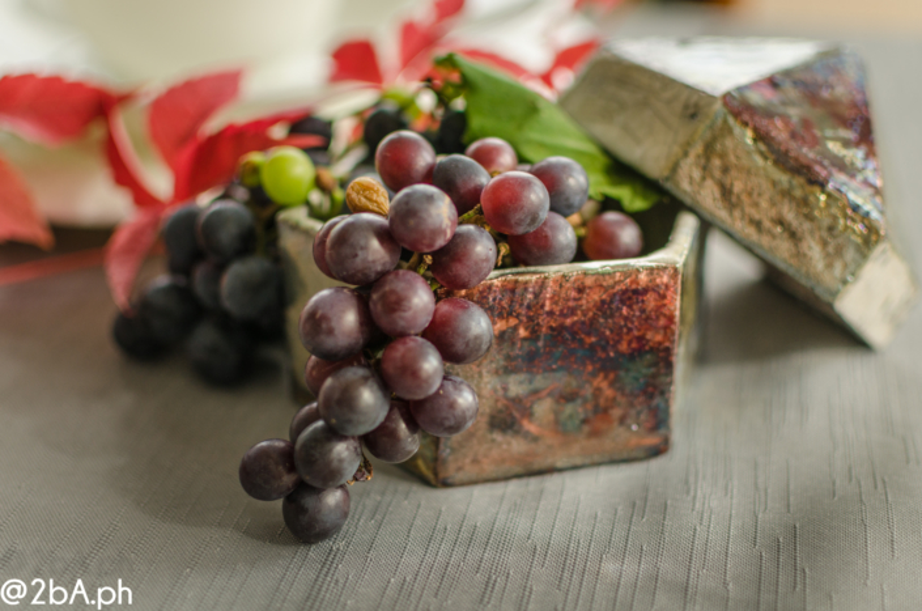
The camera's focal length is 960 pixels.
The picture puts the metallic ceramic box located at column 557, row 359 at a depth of 0.231 m.
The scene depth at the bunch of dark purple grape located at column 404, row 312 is 0.201 m.
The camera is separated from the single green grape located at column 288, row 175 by 0.254 m.
